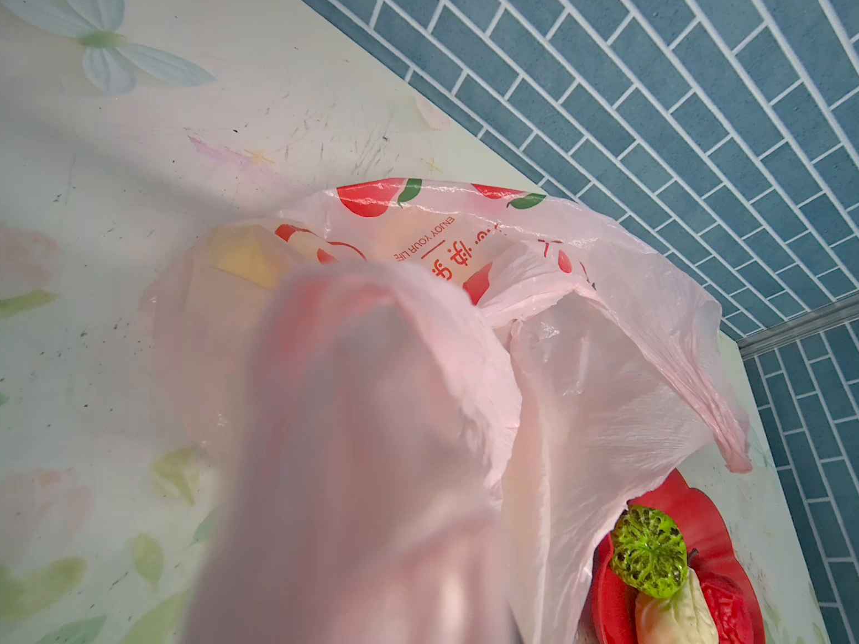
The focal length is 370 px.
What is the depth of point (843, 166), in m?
0.554
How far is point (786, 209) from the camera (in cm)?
61.8
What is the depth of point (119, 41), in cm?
29.4
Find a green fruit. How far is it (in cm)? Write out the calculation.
Pixel: (650, 564)
Edges: (633, 587), (669, 516)
Apparent size = √((669 - 633)² + (587 - 516)²) = 80 px
Real size ≈ 6.3 cm
Distance = focal length × real size / apparent size = 370 × 6.3 / 80 = 29.1 cm
